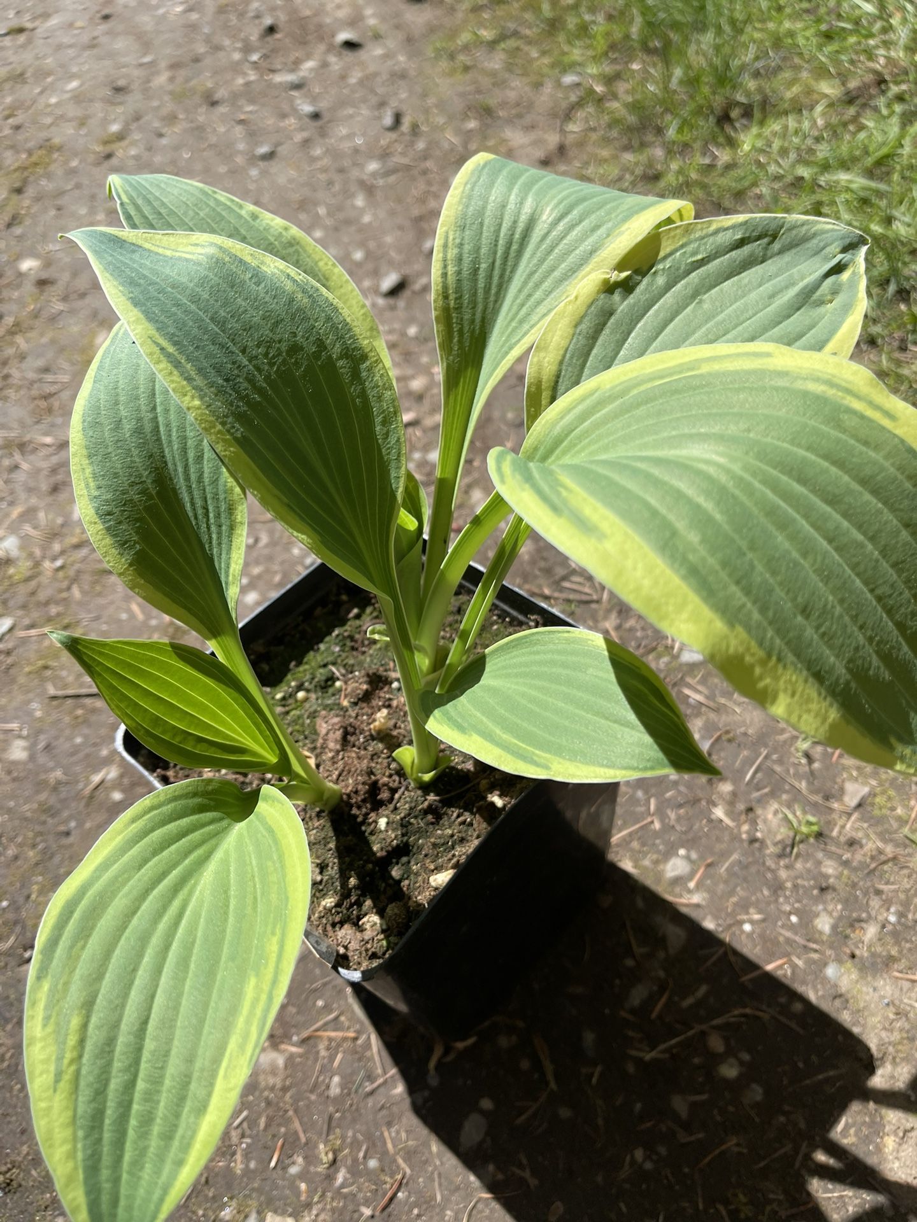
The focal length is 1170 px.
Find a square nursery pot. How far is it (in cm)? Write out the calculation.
Location: (486, 883)
Opposite edges: (317, 564), (522, 974)
Size in the image = sqrt((522 - 317)^2 + (974 - 564)^2) = 458 px
Actual size ≈ 12.6 cm
Depth = focal length * actual size / size in the image = 1170 * 12.6 / 458 = 32.2 cm
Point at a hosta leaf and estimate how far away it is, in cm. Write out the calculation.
Location: (515, 274)
Opposite edges: (430, 538), (570, 179)
Size in the image = sqrt((570 - 430)^2 + (538 - 179)^2) = 385 px
Actual size ≈ 9.1 cm
Depth = focal length * actual size / size in the image = 1170 * 9.1 / 385 = 27.7 cm
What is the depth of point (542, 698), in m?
0.24
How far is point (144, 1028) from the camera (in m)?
0.21
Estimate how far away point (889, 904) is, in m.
0.37
